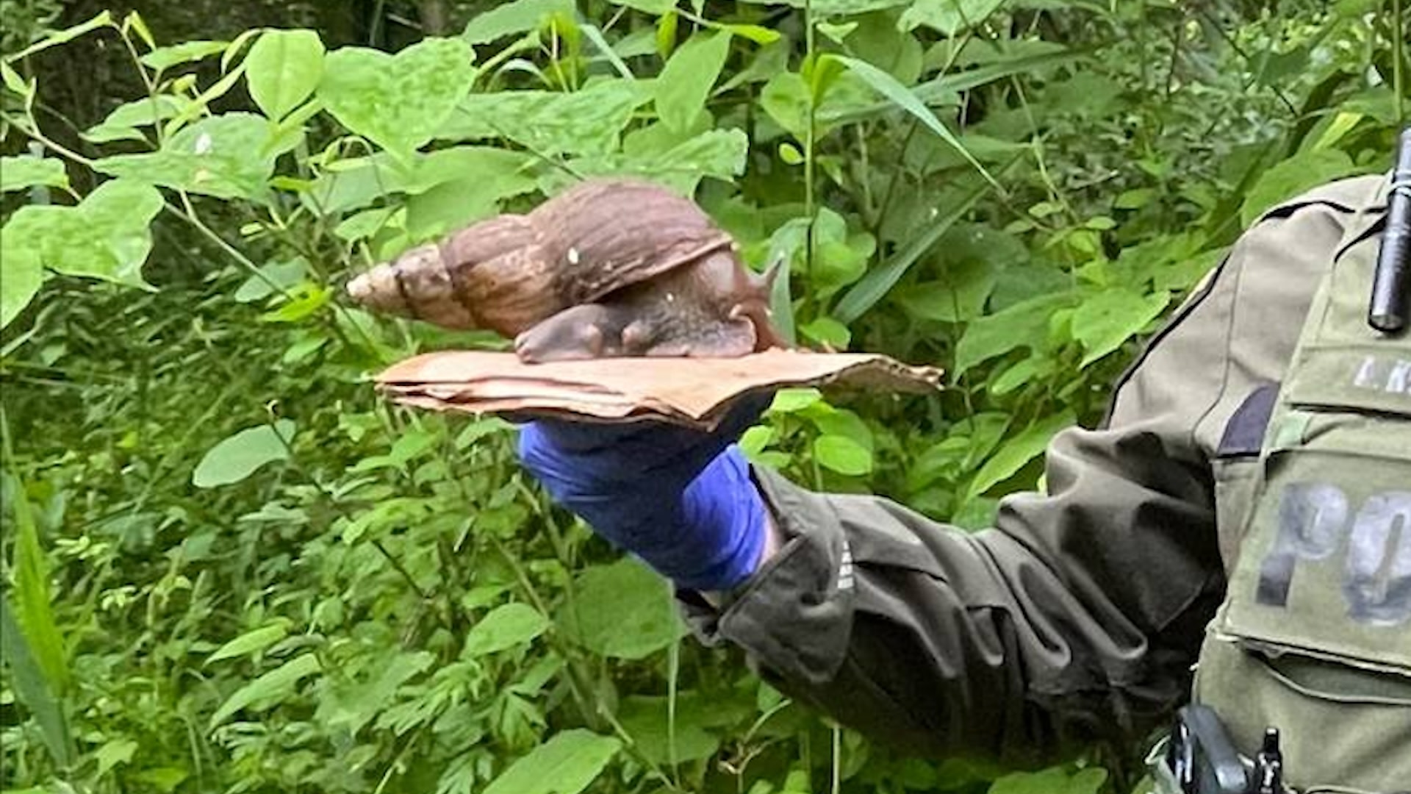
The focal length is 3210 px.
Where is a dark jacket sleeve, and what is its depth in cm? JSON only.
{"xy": [1049, 556], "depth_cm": 173.3}
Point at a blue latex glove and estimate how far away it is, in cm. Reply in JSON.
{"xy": [658, 490], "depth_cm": 152.2}
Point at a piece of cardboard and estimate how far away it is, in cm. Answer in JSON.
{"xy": [631, 381], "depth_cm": 136.7}
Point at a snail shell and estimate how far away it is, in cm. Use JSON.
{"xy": [542, 259], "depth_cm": 144.0}
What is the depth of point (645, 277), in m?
1.42
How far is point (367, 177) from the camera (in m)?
1.97
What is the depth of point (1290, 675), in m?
1.56
